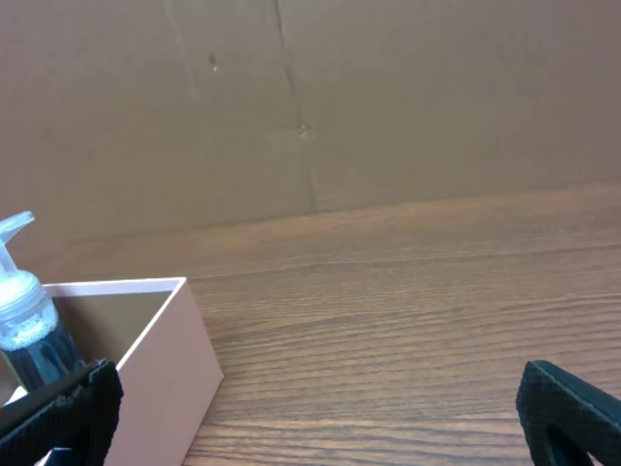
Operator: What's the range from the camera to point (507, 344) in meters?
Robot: around 0.338 m
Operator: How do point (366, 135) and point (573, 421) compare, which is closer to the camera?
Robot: point (573, 421)
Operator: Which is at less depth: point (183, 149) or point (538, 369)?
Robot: point (538, 369)
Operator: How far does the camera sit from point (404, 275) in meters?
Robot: around 0.454 m
